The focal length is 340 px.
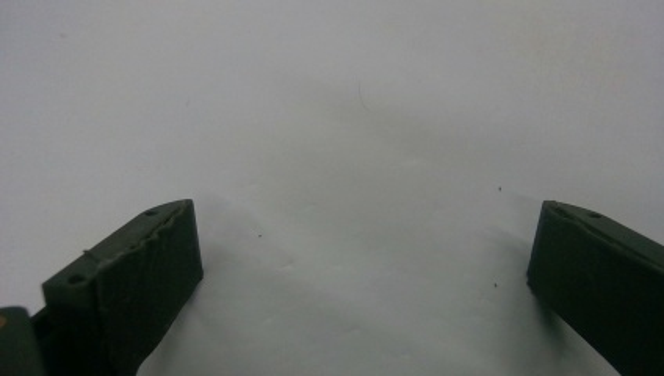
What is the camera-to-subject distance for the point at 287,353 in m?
0.09

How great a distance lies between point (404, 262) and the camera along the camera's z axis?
0.335 feet

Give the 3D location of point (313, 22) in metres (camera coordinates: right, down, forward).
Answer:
(-0.007, -0.069, 0.141)

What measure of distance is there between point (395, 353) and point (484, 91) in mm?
97

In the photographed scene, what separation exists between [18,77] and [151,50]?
5.0cm

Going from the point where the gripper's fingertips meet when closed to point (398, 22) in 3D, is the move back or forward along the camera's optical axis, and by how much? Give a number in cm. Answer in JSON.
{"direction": "forward", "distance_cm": 2.8}

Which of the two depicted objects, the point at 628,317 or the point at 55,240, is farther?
the point at 55,240

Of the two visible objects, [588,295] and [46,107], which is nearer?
[588,295]

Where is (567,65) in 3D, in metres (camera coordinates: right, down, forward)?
(0.092, -0.048, 0.131)

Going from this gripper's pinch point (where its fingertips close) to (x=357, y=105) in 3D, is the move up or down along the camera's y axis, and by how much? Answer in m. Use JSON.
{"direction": "up", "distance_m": 0.039}

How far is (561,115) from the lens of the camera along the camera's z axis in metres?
0.12

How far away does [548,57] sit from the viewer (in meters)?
0.13

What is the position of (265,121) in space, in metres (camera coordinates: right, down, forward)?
(-0.023, -0.024, 0.121)

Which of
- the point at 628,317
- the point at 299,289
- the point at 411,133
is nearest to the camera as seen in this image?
the point at 628,317

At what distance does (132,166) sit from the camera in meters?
0.11

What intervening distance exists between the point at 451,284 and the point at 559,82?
0.296 feet

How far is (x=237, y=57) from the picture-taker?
0.13 meters

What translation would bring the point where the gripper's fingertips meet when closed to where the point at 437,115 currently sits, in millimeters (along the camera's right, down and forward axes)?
(30, -35, 10)

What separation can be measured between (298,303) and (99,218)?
0.07 m

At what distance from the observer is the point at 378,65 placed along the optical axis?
13.1 cm

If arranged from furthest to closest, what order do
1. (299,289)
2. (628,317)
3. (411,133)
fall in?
(411,133) → (299,289) → (628,317)

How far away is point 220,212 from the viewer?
4.26 inches

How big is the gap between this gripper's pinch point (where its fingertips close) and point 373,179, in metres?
0.01

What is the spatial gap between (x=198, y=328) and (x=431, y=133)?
95 mm

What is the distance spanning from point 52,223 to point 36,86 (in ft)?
0.20

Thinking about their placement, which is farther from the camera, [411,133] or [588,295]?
[411,133]

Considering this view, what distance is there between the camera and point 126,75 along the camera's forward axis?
13.0 centimetres
